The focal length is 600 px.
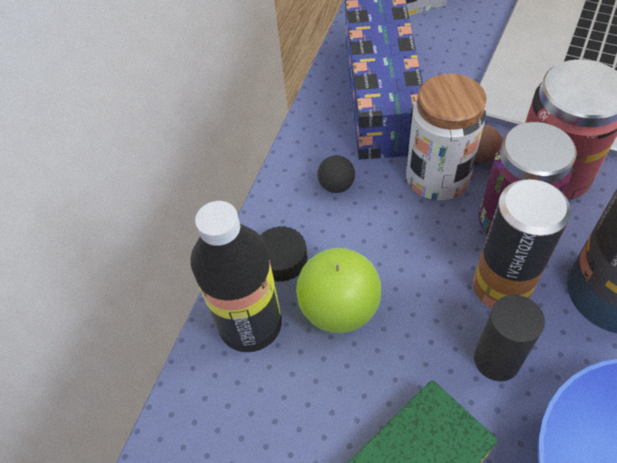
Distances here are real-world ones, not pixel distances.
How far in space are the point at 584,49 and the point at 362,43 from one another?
28.0 centimetres

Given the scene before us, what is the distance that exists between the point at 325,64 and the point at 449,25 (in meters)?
0.18

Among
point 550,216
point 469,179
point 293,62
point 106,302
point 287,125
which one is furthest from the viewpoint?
point 293,62

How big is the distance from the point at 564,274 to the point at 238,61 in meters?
0.82

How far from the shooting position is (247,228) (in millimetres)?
464

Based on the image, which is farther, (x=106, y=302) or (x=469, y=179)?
(x=106, y=302)

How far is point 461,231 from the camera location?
609 mm

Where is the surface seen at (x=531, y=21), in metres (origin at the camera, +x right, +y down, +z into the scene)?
(0.284, -0.267, 0.768)

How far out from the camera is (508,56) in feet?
2.41

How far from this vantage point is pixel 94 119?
797 mm

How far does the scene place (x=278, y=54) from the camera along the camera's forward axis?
1.40 m

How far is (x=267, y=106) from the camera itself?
4.634 feet

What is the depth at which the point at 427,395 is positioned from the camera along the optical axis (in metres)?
0.48

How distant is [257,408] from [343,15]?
1.783 feet

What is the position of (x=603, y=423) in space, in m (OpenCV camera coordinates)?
(0.237, 0.154, 0.484)

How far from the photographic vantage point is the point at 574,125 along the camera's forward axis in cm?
53.8

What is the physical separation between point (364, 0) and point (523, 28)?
0.21 m

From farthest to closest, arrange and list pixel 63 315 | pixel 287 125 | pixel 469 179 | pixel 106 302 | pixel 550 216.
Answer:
1. pixel 106 302
2. pixel 63 315
3. pixel 287 125
4. pixel 469 179
5. pixel 550 216

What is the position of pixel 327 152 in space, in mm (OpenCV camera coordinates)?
(21, -89, 681)

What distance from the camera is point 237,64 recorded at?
1.20 meters

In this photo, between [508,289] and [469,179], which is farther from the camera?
[469,179]

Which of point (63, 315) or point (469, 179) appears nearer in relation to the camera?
point (469, 179)

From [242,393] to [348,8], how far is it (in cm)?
46.2
